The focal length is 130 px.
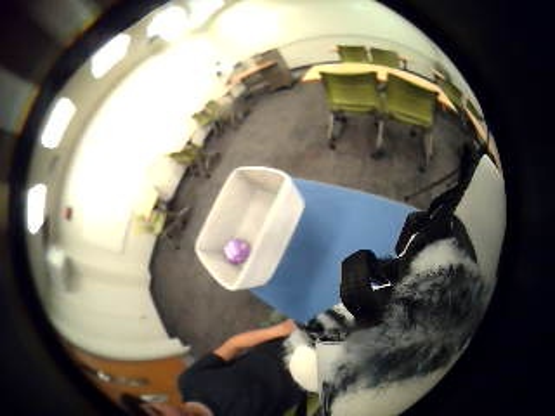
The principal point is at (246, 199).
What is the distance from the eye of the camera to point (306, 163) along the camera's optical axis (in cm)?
132.5

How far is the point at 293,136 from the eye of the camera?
1.57 m

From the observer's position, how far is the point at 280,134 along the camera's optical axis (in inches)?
67.55

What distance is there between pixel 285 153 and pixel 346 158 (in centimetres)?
68.8

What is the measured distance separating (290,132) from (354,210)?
1597mm

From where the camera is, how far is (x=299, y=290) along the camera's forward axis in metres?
0.35

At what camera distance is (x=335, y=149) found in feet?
3.90

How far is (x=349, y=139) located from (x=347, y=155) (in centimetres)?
22.9

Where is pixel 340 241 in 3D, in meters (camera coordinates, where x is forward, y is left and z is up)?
(0.345, -0.287, -0.131)

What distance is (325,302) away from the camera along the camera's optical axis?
29.6 centimetres

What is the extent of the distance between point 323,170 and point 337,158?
202 millimetres

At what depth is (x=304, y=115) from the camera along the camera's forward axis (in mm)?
1632

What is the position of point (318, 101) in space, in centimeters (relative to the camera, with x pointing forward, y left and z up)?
(161.2, -110.4, 151.0)

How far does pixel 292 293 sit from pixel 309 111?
214.8 centimetres

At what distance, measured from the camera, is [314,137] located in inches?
54.75

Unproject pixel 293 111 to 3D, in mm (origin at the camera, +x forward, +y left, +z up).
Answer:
(1779, -733, 1354)

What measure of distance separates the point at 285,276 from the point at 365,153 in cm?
137.8

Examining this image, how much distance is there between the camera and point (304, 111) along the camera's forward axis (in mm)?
1663
